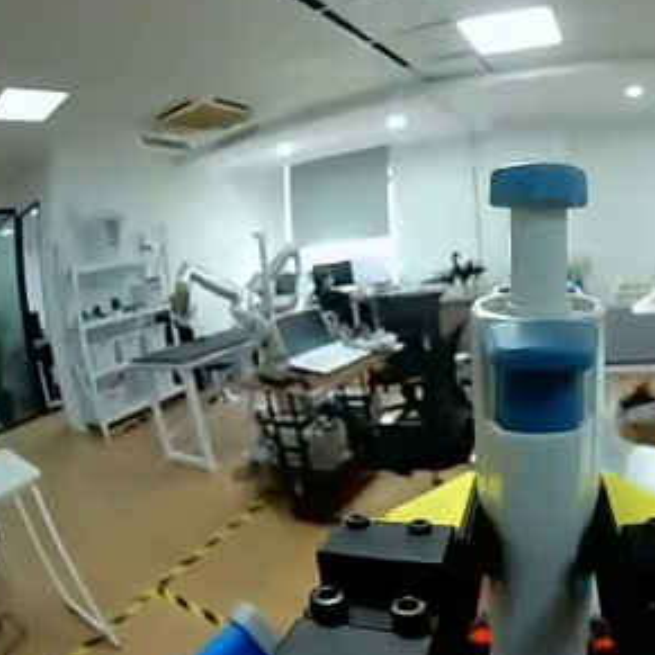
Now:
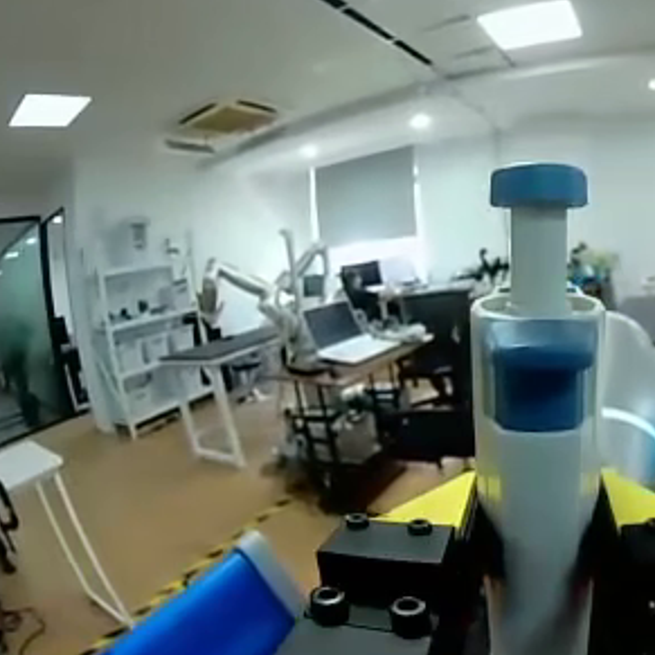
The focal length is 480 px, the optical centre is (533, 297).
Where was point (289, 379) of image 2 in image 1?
[260, 388]
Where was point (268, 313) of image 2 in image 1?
[241, 318]
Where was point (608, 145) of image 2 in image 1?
[585, 149]
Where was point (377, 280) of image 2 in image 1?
[349, 280]
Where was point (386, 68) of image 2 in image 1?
[363, 70]
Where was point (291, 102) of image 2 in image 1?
[267, 101]
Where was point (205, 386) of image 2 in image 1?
[177, 385]
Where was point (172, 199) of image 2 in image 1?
[146, 194]
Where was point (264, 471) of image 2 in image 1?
[235, 476]
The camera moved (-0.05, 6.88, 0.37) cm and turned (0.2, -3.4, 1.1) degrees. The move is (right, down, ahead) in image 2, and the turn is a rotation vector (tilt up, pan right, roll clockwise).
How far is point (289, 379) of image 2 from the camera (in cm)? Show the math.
In image 1: (260, 388)
Lens distortion: too large to triangulate
Depth ≈ 186.3 cm
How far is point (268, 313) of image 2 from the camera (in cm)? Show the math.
In image 1: (241, 318)
Lens distortion: too large to triangulate
Depth ≈ 248.2 cm
